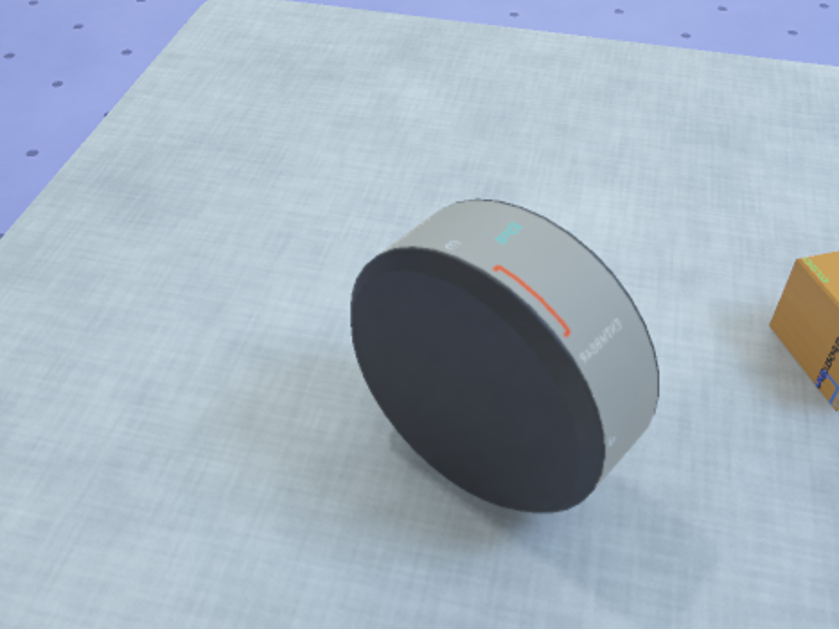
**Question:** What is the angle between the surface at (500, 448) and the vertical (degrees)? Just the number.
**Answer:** 0

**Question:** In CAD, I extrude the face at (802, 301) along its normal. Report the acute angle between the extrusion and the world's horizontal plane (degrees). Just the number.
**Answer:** 0

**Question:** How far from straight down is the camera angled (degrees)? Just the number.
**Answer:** 46

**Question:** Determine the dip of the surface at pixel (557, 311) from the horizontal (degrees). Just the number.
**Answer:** 27

